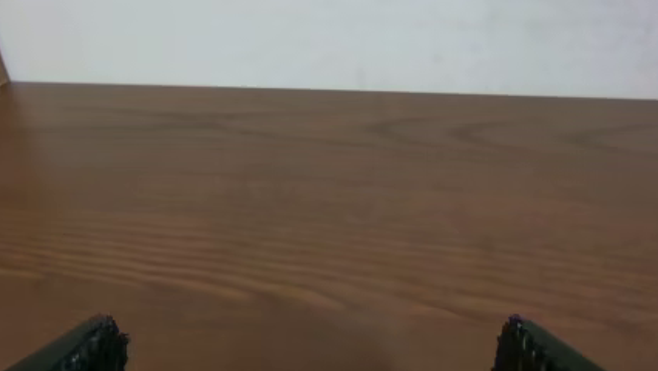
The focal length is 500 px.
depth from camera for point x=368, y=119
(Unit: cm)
About 54.6 centimeters
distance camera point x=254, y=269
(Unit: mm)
About 356 millimeters
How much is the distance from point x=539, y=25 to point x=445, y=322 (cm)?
About 37.7 centimeters
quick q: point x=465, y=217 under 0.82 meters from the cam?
Yes
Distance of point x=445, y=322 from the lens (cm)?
About 31.4 centimeters
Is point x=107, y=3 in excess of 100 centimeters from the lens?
No
